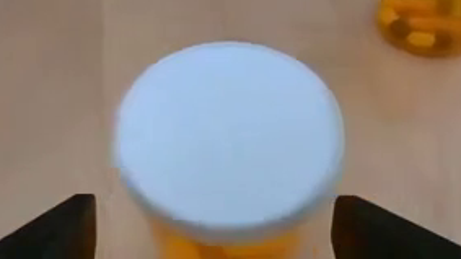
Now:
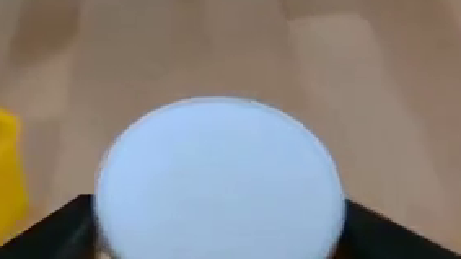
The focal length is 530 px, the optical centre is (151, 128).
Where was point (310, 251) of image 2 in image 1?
moved
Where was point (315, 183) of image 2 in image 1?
moved
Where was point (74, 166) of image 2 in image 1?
out of view
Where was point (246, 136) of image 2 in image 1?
moved
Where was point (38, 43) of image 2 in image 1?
out of view
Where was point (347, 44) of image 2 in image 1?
out of view
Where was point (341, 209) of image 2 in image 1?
on the gripper
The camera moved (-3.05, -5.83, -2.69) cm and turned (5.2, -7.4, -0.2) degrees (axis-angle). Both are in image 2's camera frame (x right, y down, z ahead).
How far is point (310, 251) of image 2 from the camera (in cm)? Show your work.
Match in image 1: it moved, so can't triangulate
Estimated depth ~ 8.5 cm
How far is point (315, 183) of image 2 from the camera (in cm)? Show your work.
Match in image 1: it moved, so can't triangulate
Estimated depth ~ 9.2 cm
